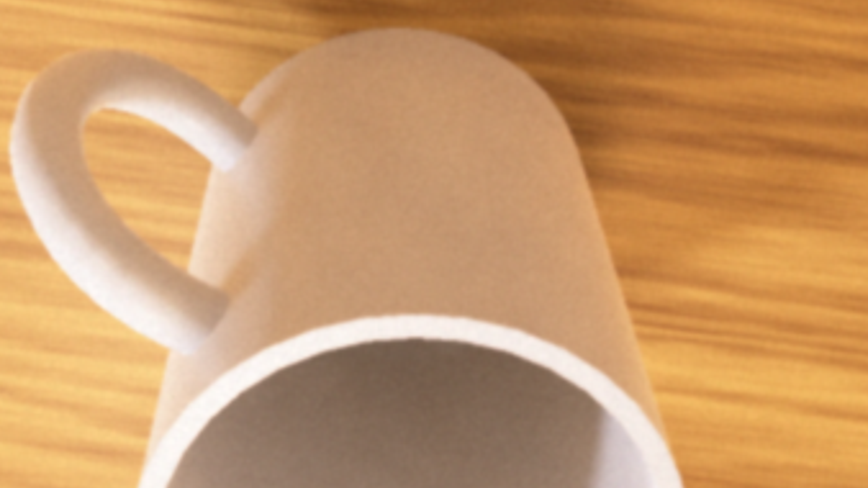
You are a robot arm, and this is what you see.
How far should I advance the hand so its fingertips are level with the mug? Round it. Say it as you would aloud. fifteen centimetres
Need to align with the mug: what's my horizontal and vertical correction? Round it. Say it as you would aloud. left one centimetre, down twelve centimetres
